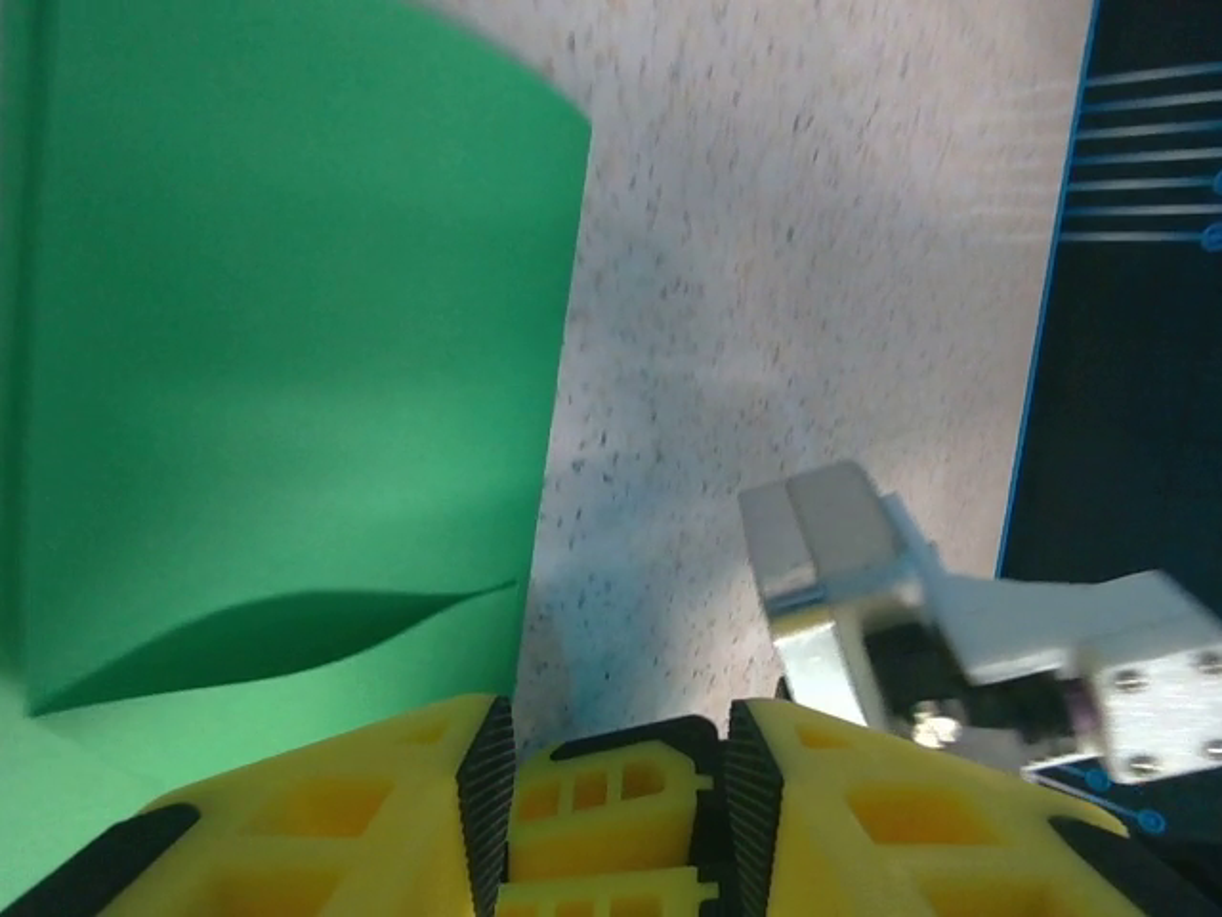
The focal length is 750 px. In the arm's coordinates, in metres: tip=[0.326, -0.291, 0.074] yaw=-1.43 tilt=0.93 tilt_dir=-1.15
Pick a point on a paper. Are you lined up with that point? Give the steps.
Paper: at (289, 344)
Where the gripper would land if it went straight down: (344, 599)
Offset right in the image ≈ -0.006 m
Offset up in the image ≈ 0.045 m
Image right, in the arm's axes = (cos(yaw), sin(yaw)) = (cos(-1.43), sin(-1.43)) = (0.140, -0.990)
Image up, in the arm's axes = (-sin(yaw), cos(yaw)) = (0.990, 0.140)
Move = offset right × image right + offset up × image up = -0.006 × (0.140, -0.990) + 0.045 × (0.990, 0.140) = (0.044, 0.012) m
Target = tip + move = (0.326, -0.291) + (0.044, 0.012) = (0.370, -0.279) m
Length of the move = √(0.044² + 0.012²) = 0.046 m
Lined up (within 0.02 m)? 0.046 ≥ 0.02, so no
